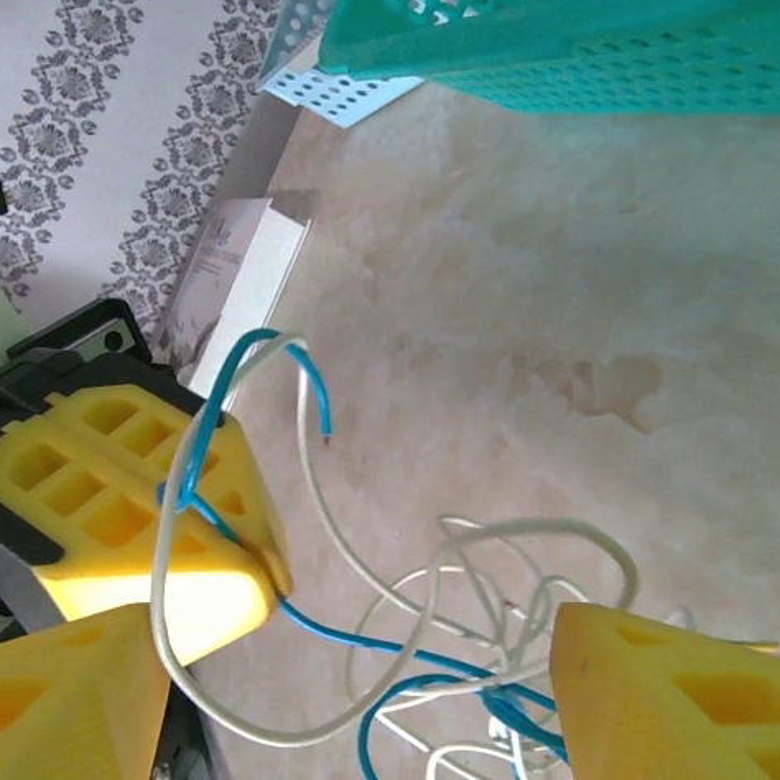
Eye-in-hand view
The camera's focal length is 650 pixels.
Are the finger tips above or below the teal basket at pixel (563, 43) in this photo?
below
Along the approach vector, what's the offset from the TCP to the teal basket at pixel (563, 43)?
11.4cm
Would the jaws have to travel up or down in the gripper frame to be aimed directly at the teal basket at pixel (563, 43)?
up
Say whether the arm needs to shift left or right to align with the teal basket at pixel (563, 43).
right
